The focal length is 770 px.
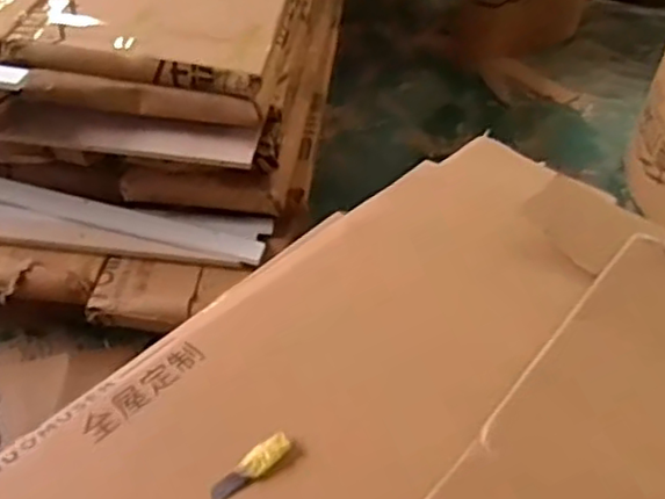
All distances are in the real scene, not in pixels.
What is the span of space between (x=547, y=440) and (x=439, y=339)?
0.581 ft

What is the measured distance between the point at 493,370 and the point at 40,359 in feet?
4.636

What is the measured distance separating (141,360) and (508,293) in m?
0.481

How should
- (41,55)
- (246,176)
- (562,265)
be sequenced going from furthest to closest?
(246,176), (41,55), (562,265)

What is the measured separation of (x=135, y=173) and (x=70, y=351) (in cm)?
49.2

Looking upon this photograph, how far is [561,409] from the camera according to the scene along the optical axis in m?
0.884

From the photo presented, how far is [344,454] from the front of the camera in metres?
0.881

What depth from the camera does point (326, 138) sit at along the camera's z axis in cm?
289.0

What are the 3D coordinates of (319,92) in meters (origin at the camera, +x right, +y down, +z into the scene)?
(-0.041, -0.508, 2.463)

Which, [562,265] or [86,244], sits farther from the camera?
[86,244]

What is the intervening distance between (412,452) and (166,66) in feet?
3.864

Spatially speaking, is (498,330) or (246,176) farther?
(246,176)

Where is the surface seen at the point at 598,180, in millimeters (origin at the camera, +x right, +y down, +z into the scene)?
(966, -252, 2807)

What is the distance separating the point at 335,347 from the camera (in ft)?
3.119

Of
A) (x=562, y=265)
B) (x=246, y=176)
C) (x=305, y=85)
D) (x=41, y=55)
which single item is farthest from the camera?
(x=305, y=85)

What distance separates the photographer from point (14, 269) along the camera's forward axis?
6.073ft

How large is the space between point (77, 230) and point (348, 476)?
134.9 cm

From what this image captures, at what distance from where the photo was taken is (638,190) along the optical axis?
8.724 feet

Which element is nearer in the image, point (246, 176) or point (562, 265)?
point (562, 265)

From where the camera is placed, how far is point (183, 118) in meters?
1.813

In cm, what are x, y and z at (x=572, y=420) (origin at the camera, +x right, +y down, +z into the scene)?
(26.9, 19.1, 87.6)

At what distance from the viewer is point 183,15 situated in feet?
6.570

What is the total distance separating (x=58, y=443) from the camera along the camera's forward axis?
2.747ft
